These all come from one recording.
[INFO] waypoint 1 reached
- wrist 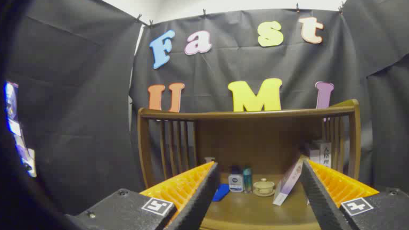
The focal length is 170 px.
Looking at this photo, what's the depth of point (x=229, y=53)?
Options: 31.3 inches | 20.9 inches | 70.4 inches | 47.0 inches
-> 47.0 inches
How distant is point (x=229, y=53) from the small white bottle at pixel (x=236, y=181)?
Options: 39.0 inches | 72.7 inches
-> 39.0 inches
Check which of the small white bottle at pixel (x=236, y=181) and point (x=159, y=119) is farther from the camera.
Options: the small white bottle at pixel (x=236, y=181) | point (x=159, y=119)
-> the small white bottle at pixel (x=236, y=181)
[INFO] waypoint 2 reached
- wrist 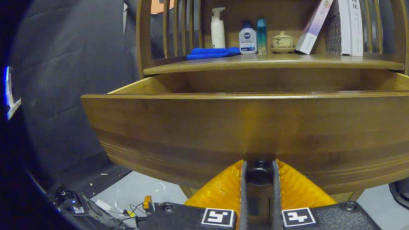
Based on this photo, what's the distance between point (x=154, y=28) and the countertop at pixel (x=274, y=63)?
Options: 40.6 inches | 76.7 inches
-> 40.6 inches
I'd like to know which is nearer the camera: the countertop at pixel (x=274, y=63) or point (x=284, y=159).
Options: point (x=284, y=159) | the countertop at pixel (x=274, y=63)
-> point (x=284, y=159)
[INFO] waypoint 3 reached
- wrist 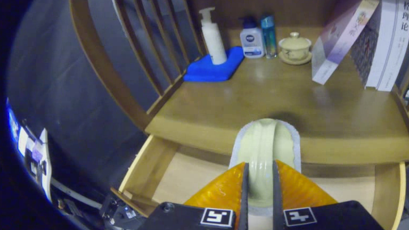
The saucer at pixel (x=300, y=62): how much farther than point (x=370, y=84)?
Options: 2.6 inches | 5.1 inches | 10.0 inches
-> 5.1 inches
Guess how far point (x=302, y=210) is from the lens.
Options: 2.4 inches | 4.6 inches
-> 2.4 inches
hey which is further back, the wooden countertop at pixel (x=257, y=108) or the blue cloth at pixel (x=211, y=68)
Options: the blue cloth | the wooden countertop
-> the blue cloth
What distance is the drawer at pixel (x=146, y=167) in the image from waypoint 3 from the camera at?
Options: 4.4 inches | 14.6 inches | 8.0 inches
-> 14.6 inches
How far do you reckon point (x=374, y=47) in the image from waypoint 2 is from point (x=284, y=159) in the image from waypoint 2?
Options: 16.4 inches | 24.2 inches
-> 16.4 inches
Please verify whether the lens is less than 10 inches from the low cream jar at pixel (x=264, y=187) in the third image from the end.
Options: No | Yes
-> No
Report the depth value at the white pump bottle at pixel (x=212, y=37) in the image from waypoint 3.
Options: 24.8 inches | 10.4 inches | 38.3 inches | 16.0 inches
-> 16.0 inches
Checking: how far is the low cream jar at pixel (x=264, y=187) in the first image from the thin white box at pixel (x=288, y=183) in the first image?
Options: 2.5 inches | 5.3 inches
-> 5.3 inches
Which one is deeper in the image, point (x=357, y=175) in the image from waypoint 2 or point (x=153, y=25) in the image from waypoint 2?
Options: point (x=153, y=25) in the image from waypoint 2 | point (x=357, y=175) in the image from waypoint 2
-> point (x=153, y=25) in the image from waypoint 2
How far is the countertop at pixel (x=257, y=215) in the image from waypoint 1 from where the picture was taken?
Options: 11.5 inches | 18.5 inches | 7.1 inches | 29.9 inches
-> 18.5 inches
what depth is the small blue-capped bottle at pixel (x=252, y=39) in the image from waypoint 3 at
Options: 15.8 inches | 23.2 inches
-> 15.8 inches
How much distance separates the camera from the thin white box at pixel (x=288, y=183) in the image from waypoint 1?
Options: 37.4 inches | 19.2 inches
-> 19.2 inches
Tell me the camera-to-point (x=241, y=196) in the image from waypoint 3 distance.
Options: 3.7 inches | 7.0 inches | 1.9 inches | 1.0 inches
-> 3.7 inches
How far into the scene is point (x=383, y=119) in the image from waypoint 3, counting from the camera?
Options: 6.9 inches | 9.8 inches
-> 6.9 inches
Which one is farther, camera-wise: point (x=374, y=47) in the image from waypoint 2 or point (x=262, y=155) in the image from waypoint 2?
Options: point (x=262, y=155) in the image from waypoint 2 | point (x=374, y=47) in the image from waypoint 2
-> point (x=374, y=47) in the image from waypoint 2
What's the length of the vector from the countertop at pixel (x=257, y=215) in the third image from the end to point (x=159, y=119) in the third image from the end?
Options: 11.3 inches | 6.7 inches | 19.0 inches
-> 19.0 inches
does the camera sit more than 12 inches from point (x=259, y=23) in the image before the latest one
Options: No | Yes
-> Yes
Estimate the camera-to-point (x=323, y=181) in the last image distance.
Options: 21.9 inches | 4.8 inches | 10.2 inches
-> 10.2 inches
